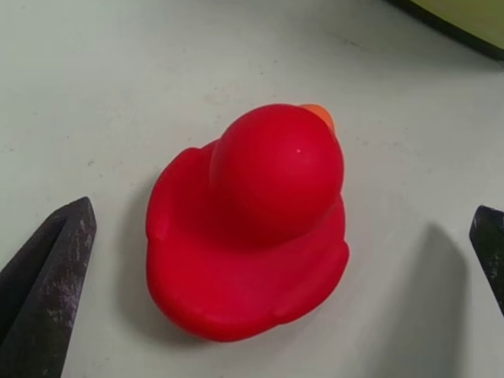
Q: Give the depth of the small red rubber toy at (x=247, y=246) relative to the camera. Report lengths in mm. Digits only.
A: 104
Q: Does the small red rubber toy at (x=247, y=246) fit in 26 mm of space side to side?
A: no
